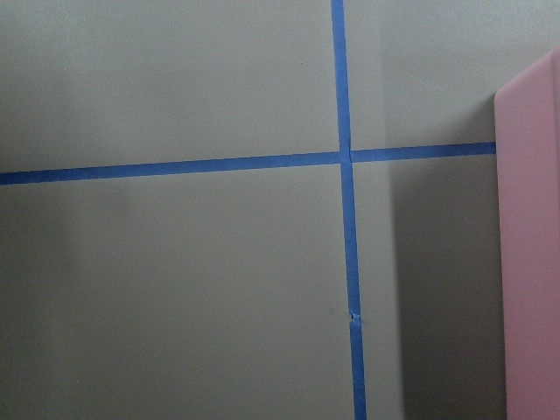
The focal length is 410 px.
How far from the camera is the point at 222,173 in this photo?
13.35 inches

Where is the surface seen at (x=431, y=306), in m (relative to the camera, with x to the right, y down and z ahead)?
(0.126, 0.079, 0.339)

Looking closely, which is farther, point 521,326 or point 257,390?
point 257,390

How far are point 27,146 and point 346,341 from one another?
0.314m

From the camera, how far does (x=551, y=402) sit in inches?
10.27

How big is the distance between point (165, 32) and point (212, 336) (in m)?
0.256

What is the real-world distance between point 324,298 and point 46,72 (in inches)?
11.78

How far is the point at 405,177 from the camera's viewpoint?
1.101ft

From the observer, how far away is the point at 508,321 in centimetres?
32.5

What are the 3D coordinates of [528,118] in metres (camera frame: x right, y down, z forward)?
(0.165, -0.063, 0.270)

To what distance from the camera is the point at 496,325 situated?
33.8cm

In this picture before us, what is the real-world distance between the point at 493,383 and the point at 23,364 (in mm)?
400

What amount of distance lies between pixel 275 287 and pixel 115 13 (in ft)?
0.863

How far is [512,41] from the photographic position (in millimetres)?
329

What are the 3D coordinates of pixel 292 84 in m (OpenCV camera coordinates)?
(0.010, -0.105, 0.335)

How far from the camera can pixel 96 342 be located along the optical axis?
13.64 inches

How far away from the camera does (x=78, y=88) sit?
33.9 centimetres

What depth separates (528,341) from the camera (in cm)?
28.9

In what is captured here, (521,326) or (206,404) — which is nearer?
(521,326)

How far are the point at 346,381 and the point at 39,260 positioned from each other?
279 mm
